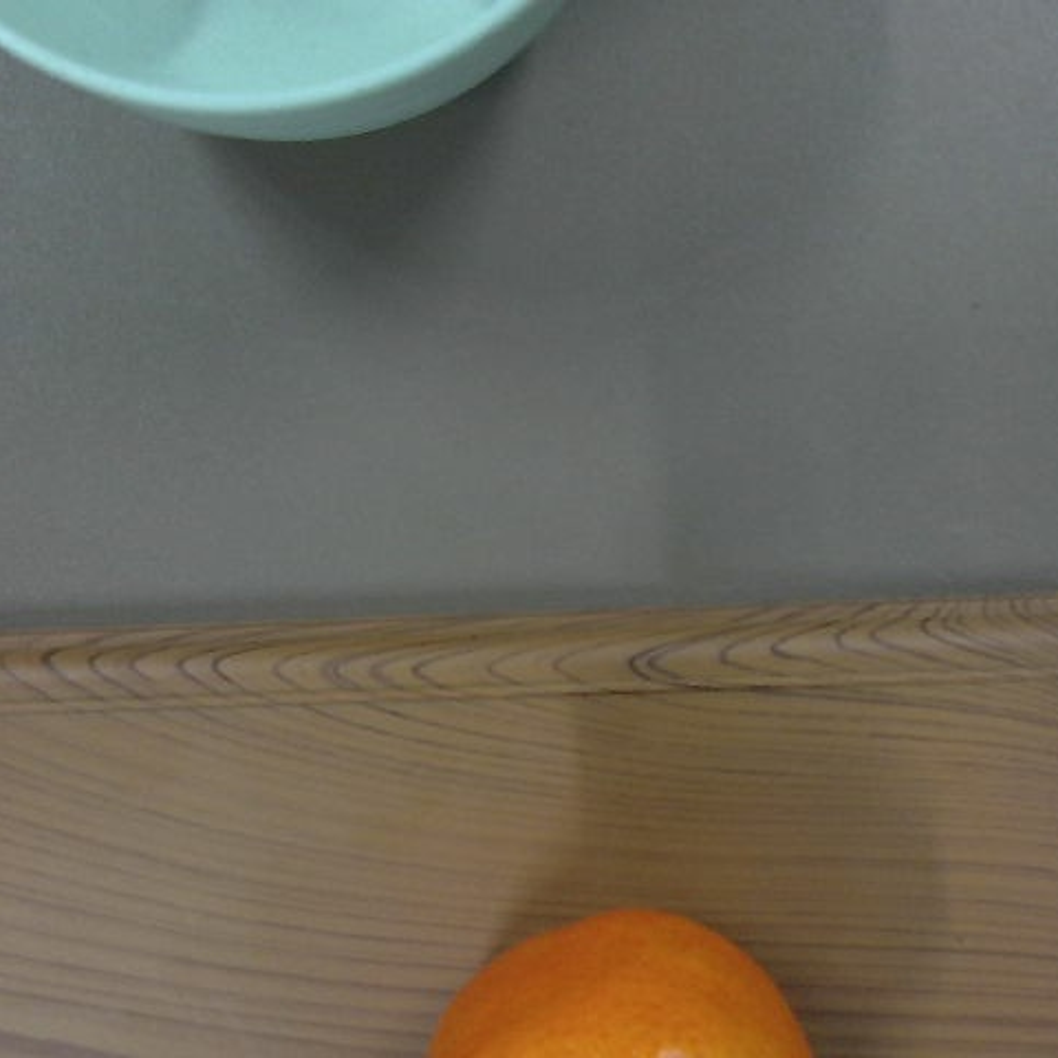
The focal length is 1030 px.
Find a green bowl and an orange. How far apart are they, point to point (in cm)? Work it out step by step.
Green bowl: pixel (232, 67), depth ≈ 20.2 cm
Orange: pixel (629, 981), depth ≈ 16.0 cm
Difference across the image ≈ 17.9 cm
Depth difference = 20.2 - 16.0 = 4.2 cm
Straight-line distance = sqrt(difference across the image^2 + depth difference^2) = sqrt(17.9^2 + 4.2^2) = 18.4 cm
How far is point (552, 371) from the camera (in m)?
0.211
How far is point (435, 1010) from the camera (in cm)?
19.5
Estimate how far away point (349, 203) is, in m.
0.213
